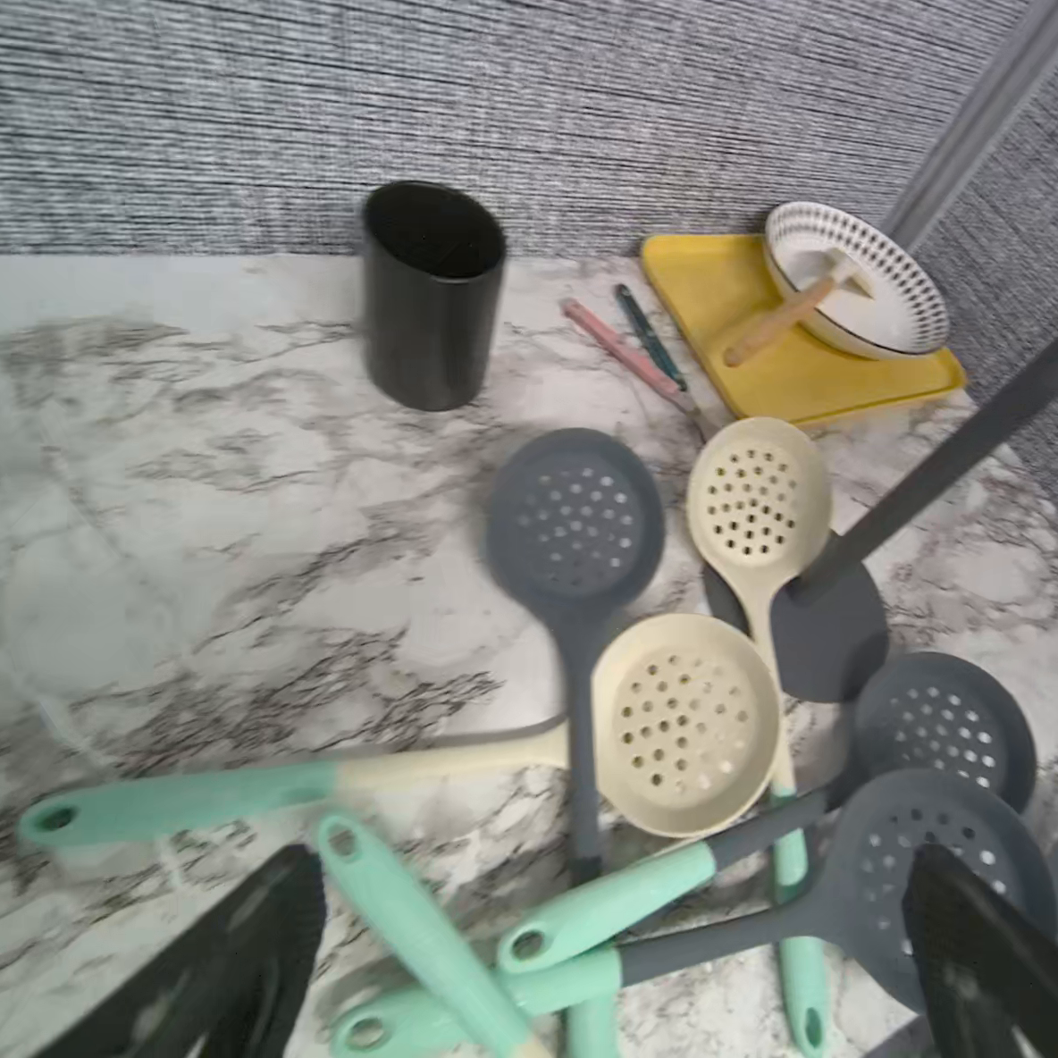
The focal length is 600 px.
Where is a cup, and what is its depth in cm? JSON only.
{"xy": [436, 240], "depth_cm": 36.0}
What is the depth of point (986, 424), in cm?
26.3
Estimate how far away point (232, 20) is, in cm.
33.2
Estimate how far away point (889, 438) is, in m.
0.518
